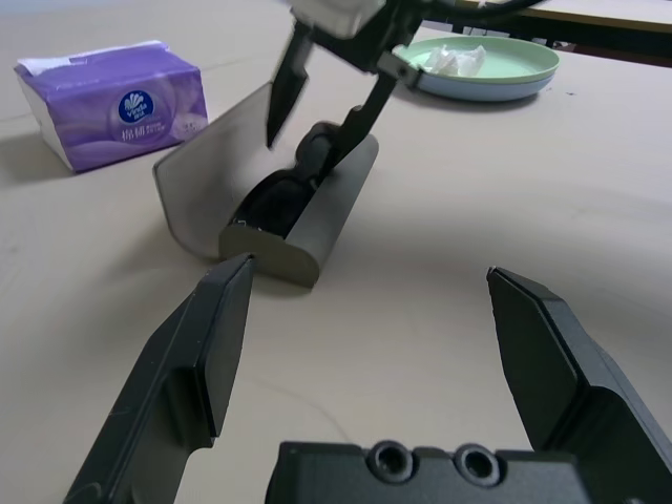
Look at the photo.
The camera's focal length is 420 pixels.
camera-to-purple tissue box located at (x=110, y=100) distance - 31.1 centimeters
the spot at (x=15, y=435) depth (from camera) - 16.8 centimeters
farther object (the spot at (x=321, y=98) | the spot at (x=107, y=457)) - The spot at (x=321, y=98)
